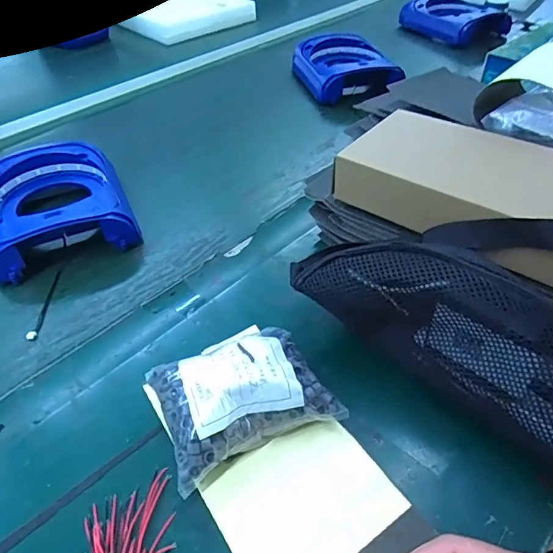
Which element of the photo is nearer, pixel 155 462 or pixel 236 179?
pixel 155 462

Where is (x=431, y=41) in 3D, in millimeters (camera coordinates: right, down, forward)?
(347, -526, 1019)

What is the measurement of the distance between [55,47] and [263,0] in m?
0.793

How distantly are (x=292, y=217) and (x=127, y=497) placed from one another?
36.6 centimetres

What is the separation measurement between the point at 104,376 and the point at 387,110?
458 mm

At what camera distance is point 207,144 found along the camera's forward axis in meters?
0.748

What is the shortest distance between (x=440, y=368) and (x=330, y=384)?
0.318 ft

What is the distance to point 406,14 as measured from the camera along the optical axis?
1.047 metres

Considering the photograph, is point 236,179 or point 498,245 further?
point 236,179

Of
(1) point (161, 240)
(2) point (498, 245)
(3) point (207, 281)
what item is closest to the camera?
(2) point (498, 245)

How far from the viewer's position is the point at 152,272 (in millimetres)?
533

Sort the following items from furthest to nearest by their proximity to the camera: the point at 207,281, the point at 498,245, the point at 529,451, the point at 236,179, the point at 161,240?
the point at 236,179
the point at 161,240
the point at 207,281
the point at 498,245
the point at 529,451

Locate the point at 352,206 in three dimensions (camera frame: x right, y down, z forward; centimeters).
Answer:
(8.2, -7.6, 49.5)

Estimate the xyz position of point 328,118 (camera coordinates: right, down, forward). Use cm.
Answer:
(9.2, -28.0, 80.9)

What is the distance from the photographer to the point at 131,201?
2.034 feet

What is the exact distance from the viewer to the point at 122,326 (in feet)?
1.521

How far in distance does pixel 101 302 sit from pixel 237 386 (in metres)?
0.232

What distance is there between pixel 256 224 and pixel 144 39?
758mm

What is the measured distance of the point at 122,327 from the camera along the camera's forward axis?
0.463 metres

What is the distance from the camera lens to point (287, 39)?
109.9cm

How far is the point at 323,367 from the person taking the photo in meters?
0.423

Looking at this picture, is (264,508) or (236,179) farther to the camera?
(236,179)

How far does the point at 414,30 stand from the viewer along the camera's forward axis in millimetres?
1045
